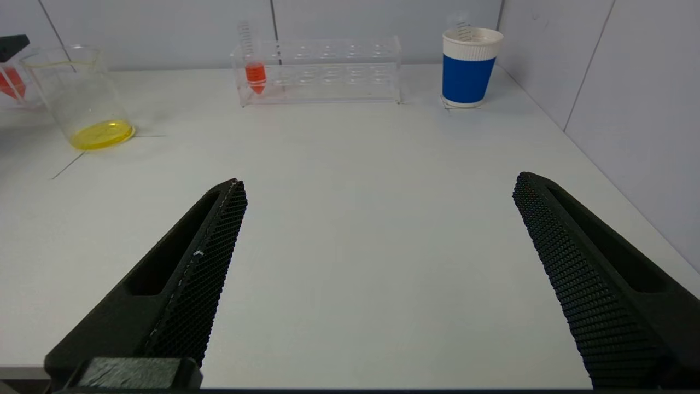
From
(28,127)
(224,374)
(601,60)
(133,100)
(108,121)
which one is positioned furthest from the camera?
(133,100)

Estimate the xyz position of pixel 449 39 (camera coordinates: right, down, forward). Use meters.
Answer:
(0.124, -0.207, 0.454)

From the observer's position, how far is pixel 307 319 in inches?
9.69

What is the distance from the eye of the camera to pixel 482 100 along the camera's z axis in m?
0.504

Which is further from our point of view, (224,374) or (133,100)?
(133,100)

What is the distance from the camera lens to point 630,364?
0.069m

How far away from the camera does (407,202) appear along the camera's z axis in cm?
34.4

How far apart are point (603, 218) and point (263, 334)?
1.012 ft

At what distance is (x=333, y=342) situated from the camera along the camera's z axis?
9.15 inches

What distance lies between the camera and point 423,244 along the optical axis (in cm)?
30.0

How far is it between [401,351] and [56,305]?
25.2cm

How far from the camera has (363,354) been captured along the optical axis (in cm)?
22.5

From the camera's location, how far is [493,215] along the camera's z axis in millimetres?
327

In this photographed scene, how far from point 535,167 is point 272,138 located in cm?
31.1

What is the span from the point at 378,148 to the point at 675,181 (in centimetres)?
27.5

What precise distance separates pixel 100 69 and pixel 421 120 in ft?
1.303

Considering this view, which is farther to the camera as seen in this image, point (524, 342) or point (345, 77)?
point (345, 77)

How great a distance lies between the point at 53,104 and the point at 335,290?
0.398 metres

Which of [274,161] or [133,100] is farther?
[133,100]

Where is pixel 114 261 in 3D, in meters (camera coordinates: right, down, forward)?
(-0.198, 0.049, 0.293)

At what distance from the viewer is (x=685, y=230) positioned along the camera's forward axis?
0.282 m

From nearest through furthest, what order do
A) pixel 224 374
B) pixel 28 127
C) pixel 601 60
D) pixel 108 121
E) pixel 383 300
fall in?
pixel 224 374
pixel 383 300
pixel 601 60
pixel 108 121
pixel 28 127

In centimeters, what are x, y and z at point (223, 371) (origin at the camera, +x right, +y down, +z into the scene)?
(-8.0, 10.5, 21.9)
